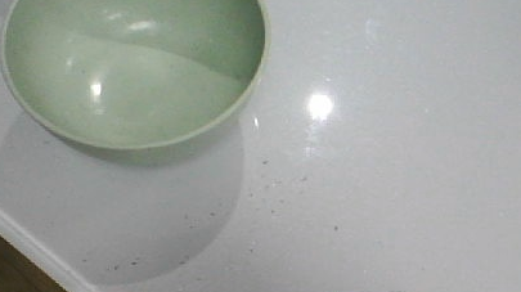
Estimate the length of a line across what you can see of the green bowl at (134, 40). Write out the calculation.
Physical size ≈ 12.7 cm
Edges: (1, 42), (266, 42)
Size in the image = 266 - 1 = 265 px
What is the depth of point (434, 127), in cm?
36.4
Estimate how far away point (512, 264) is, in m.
0.329
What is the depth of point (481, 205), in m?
0.343
